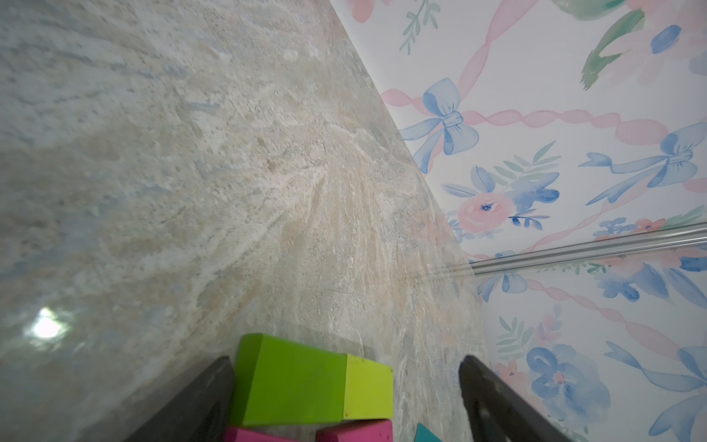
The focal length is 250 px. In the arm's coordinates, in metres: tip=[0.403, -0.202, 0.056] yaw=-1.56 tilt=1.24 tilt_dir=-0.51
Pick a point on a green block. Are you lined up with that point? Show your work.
Green block: pixel (369, 376)
Spot straight below the gripper: (295, 365)
Gap right in the image ≈ 0.064 m
Gap up in the image ≈ -0.006 m
Image right, in the arm's axes = (cos(yaw), sin(yaw)) = (cos(-1.56), sin(-1.56)) = (0.011, -1.000)
Image up, in the arm's axes = (-sin(yaw), cos(yaw)) = (1.000, 0.011)
Move = gap right × image right + gap up × image up = 0.064 × (0.011, -1.000) + (-0.006) × (1.000, 0.011) = (-0.005, -0.064) m
New position = tip + move = (0.403, -0.202) + (-0.005, -0.064) = (0.398, -0.266) m
Distance to move = √((-0.005)² + (-0.064)²) = 0.064 m
Lined up (within 0.02 m)? 0.064 ≥ 0.02, so no
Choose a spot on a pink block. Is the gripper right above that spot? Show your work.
Pink block: pixel (357, 427)
Spot straight below the gripper: (295, 365)
Gap right in the image ≈ 0.055 m
Gap up in the image ≈ -0.029 m
Image right, in the arm's axes = (cos(yaw), sin(yaw)) = (cos(-1.56), sin(-1.56)) = (0.011, -1.000)
Image up, in the arm's axes = (-sin(yaw), cos(yaw)) = (1.000, 0.011)
Move = gap right × image right + gap up × image up = 0.055 × (0.011, -1.000) + (-0.029) × (1.000, 0.011) = (-0.028, -0.055) m
New position = tip + move = (0.403, -0.202) + (-0.028, -0.055) = (0.375, -0.257) m
Distance to move = √((-0.028)² + (-0.055)²) = 0.062 m
Lined up (within 0.02 m)? 0.062 ≥ 0.02, so no
